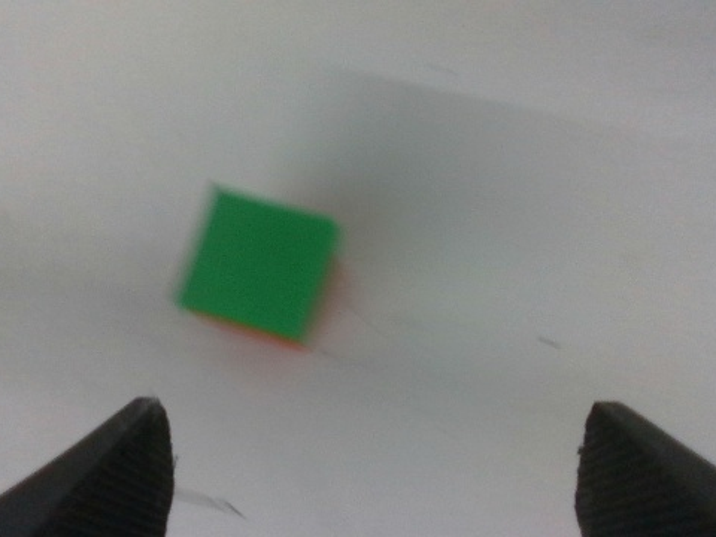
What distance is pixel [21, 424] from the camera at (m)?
0.353
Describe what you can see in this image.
A small block with a green top and a reddish-orange side sits on a pale, whitish surface with a few dark marks on it. Two dark, blurry gripper fingers poke in at the bottom left and bottom right corners. The picture is a bit out of focus, and a soft shadow spreads across the surface beside the block.
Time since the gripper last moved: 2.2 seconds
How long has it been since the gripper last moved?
2.2 seconds
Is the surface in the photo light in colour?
Yes, the surface is a pale greyish white.
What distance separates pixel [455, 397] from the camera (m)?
0.355
